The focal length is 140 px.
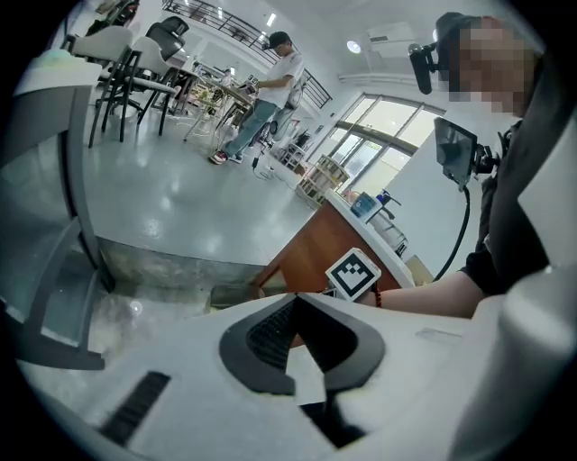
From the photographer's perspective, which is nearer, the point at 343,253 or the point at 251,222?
the point at 343,253

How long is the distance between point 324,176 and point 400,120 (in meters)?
3.420

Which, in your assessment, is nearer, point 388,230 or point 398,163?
point 388,230

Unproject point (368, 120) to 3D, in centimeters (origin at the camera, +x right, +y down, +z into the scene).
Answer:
(260.3, -366.5, 363.6)

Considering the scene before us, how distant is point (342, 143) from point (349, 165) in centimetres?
107.0

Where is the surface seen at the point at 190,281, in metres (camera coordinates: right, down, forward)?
(-0.497, 0.273, 0.537)

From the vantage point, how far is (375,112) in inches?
136.85

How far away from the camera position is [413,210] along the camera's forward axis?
2.184 metres

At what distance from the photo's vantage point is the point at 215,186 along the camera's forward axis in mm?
903

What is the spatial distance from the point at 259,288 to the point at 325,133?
600.1 centimetres

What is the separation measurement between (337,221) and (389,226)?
2.372 m

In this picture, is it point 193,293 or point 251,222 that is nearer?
point 193,293

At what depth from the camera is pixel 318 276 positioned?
1.475 feet

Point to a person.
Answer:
[261,99]

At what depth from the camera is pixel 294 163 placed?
458.7 cm

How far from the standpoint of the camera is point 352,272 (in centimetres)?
20.1

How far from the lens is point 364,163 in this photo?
3.522 m

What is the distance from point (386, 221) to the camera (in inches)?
95.23
